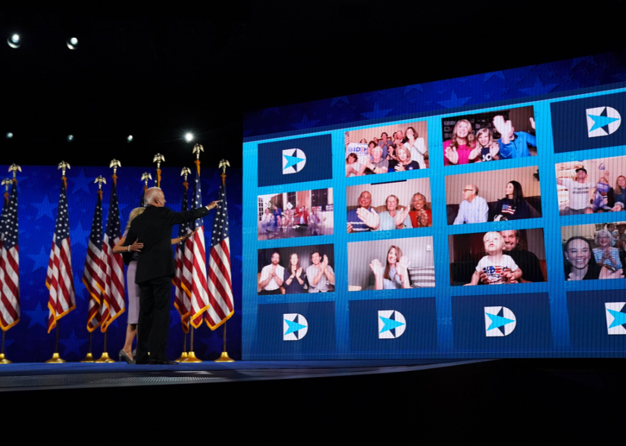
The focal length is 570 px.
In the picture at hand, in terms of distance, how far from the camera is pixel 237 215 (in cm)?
891

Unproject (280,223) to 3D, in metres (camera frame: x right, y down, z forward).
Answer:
(-0.42, 0.00, 7.28)

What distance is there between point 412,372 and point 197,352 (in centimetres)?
649

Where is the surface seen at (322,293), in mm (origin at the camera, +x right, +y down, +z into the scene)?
(113, 869, 6980)

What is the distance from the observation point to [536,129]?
248 inches

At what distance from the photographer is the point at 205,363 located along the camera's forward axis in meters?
5.57

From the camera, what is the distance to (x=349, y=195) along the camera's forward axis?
6.99 metres

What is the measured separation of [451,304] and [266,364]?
2278mm

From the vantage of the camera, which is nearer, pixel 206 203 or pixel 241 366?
pixel 241 366

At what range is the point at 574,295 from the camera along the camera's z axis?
596 centimetres

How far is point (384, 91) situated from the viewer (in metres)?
7.04

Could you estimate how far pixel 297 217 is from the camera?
283 inches

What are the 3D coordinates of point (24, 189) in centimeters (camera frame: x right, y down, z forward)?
(-438, -51, 865)

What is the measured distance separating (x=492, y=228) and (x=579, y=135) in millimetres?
1347

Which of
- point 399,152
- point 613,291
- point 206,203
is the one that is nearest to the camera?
point 613,291

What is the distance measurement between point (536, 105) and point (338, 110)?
7.68 ft

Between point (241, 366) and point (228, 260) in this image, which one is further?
point (228, 260)

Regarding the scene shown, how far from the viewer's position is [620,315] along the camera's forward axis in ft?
18.9

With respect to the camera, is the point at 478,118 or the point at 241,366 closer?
the point at 241,366

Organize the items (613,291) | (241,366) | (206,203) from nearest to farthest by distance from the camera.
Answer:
1. (241,366)
2. (613,291)
3. (206,203)

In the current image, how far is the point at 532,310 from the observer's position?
6094 millimetres

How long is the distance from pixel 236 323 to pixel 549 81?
17.7ft

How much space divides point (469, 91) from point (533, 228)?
1.77 meters
